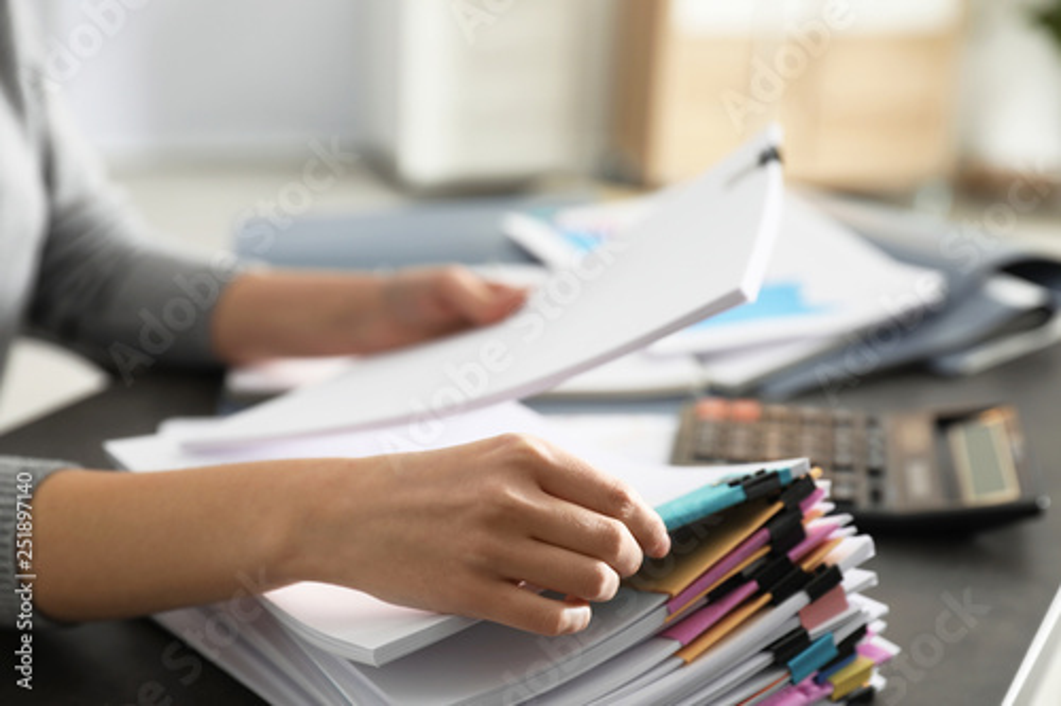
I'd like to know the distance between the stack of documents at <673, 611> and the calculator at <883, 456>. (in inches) That's roughly 9.8 inches.
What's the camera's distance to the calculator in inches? It's roughly 36.1 inches from the lens.
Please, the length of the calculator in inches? Roughly 6.9 inches at its longest.
